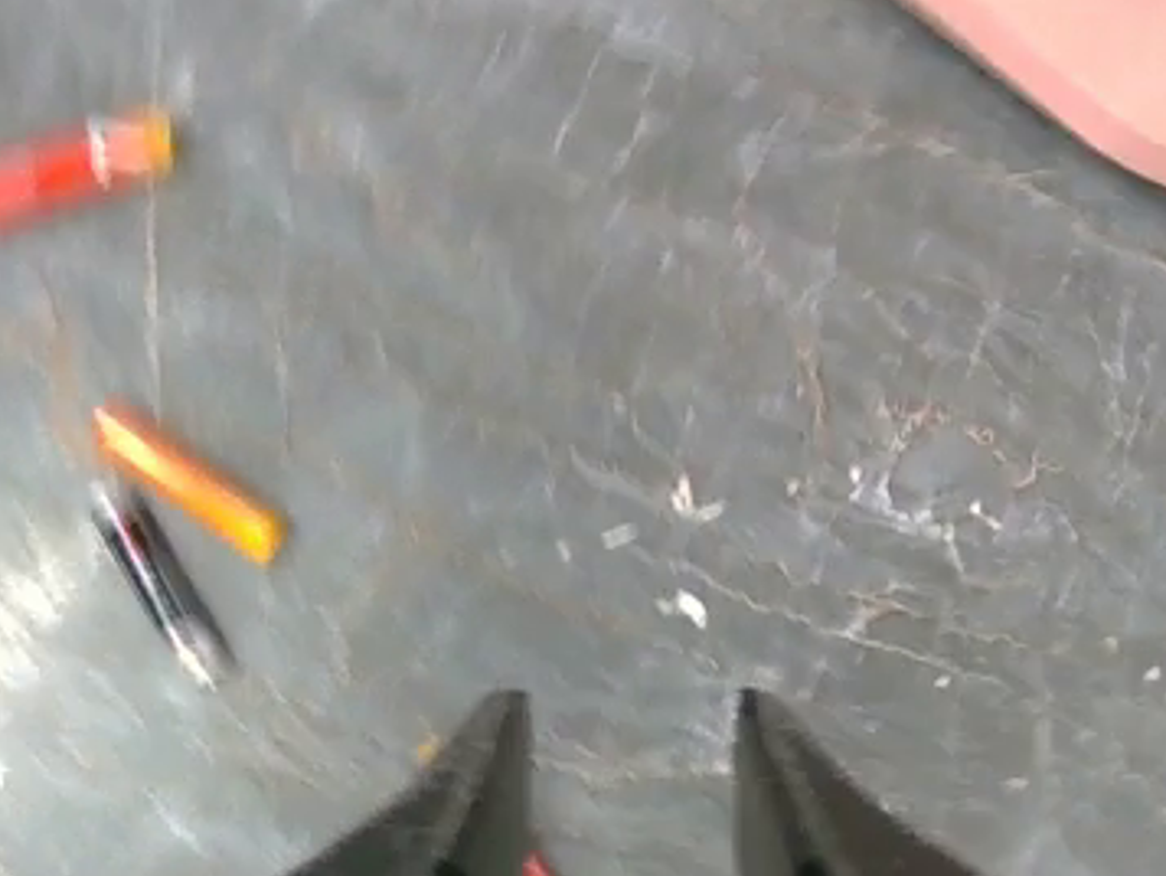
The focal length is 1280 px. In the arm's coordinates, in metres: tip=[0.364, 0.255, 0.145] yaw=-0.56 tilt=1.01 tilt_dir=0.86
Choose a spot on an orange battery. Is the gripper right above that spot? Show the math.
Orange battery: at (135, 439)
Going straight down, the gripper lands at: (493, 716)
Gap right in the image ≈ -0.075 m
Gap up in the image ≈ 0.058 m
Image right, in the arm's axes = (cos(yaw), sin(yaw)) = (cos(-0.56), sin(-0.56)) = (0.847, -0.531)
Image up, in the arm's axes = (-sin(yaw), cos(yaw)) = (0.531, 0.847)
Move = gap right · image right + gap up · image up = -0.075 · (0.847, -0.531) + 0.058 · (0.531, 0.847) = (-0.033, 0.089) m
Target = tip + move = (0.364, 0.255) + (-0.033, 0.089) = (0.331, 0.344) m
Length of the move = √((-0.033)² + 0.089²) = 0.095 m
Lined up (within 0.02 m)? 0.095 ≥ 0.02, so no
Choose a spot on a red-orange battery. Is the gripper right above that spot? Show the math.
Red-orange battery: at (53, 171)
Going straight down, the gripper lands at: (493, 716)
Gap right in the image ≈ -0.094 m
Gap up in the image ≈ 0.116 m
Image right, in the arm's axes = (cos(yaw), sin(yaw)) = (cos(-0.56), sin(-0.56)) = (0.847, -0.531)
Image up, in the arm's axes = (-sin(yaw), cos(yaw)) = (0.531, 0.847)
Move = gap right · image right + gap up · image up = -0.094 · (0.847, -0.531) + 0.116 · (0.531, 0.847) = (-0.018, 0.148) m
Target = tip + move = (0.364, 0.255) + (-0.018, 0.148) = (0.346, 0.403) m
Length of the move = √((-0.018)² + 0.148²) = 0.149 m
Lined up (within 0.02 m)? 0.149 ≥ 0.02, so no
